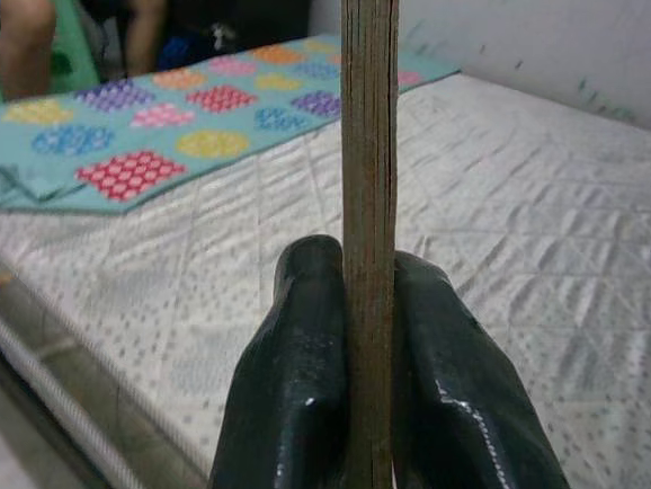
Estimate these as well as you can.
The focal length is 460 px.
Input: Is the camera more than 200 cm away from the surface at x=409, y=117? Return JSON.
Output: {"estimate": false}
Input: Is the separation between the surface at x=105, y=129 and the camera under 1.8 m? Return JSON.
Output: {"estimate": true}
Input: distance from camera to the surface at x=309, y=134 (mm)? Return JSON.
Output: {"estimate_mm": 963}
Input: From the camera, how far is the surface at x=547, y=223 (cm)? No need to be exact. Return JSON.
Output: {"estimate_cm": 77}
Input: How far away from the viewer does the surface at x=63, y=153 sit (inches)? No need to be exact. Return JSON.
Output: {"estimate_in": 32}
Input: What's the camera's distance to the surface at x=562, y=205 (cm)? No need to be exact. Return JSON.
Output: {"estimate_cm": 82}
